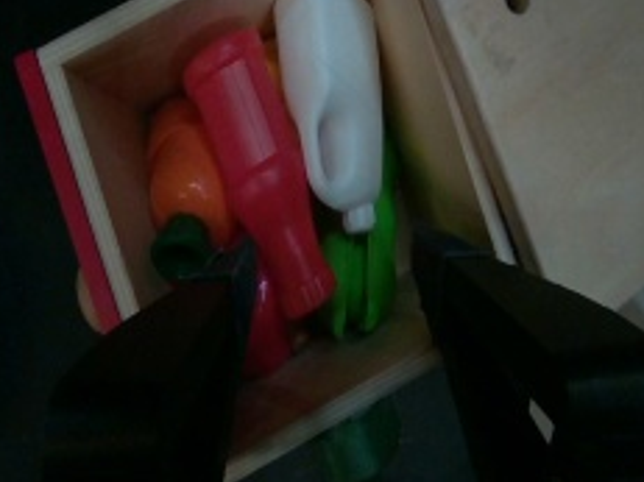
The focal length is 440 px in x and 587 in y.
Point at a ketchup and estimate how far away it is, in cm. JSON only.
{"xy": [238, 146], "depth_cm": 14.4}
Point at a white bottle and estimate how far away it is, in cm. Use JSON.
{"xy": [335, 90], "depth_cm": 15.0}
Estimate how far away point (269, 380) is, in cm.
16.7
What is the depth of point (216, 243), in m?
0.160
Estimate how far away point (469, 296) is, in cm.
10.4
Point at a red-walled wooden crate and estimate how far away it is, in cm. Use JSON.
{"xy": [62, 151], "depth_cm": 12.6}
